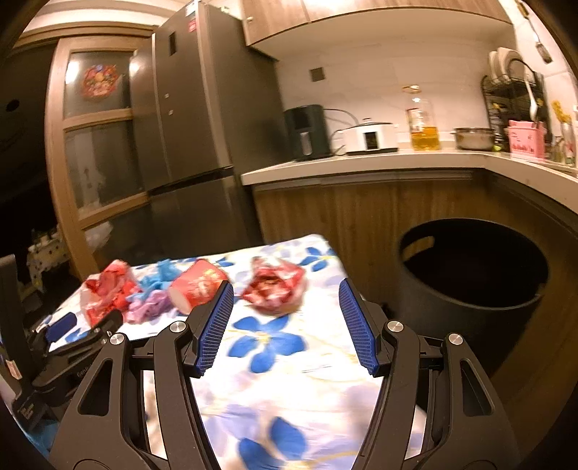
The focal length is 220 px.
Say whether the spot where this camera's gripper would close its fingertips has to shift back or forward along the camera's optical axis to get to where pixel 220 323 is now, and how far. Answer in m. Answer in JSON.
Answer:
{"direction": "back", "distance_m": 0.032}

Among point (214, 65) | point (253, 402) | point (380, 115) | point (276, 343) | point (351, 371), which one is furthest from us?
point (380, 115)

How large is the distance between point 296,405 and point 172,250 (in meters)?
1.305

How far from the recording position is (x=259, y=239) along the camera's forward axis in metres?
1.051

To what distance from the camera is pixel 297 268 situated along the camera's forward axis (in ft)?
1.077

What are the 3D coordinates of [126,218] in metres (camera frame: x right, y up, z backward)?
(-1.027, 0.072, -1.139)

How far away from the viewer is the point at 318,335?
0.238 m

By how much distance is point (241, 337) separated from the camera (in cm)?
24.3

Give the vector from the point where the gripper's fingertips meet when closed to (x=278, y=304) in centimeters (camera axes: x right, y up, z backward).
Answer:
(-1.2, -6.3, -15.1)

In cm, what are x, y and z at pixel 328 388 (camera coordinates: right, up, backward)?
(4.0, -15.0, -16.5)

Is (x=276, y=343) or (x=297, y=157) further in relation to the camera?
(x=297, y=157)

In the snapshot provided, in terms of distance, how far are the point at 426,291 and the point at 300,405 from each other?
0.152 meters

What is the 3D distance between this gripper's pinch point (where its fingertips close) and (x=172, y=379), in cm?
8.8

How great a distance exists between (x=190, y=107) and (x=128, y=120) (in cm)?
73.1

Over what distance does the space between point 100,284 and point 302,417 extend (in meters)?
0.374

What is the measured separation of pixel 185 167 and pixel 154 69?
64.0 centimetres

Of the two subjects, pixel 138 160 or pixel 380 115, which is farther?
pixel 138 160

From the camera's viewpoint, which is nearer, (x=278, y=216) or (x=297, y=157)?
(x=278, y=216)

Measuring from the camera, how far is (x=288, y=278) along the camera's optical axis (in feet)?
0.952

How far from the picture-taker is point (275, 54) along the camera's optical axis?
1057 millimetres

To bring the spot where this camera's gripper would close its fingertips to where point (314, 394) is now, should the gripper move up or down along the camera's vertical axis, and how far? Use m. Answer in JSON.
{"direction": "down", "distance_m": 0.116}

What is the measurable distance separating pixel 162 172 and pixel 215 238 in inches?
18.73

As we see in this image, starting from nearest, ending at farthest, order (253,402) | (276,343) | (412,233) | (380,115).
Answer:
1. (253,402)
2. (276,343)
3. (412,233)
4. (380,115)

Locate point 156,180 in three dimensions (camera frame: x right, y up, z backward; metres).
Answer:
(-0.729, 0.277, -1.066)

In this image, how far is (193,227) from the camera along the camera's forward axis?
1.048 m

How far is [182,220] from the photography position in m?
1.070

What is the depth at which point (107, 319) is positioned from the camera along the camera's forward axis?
0.477 feet
